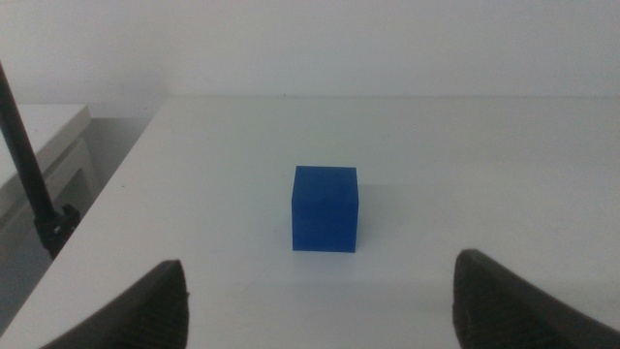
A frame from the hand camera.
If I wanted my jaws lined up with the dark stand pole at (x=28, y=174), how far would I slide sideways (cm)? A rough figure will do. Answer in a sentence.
The left/right gap between the gripper fingers and the dark stand pole at (x=28, y=174) measures 28 cm to the left.

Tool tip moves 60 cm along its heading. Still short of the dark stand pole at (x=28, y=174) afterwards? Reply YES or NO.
NO

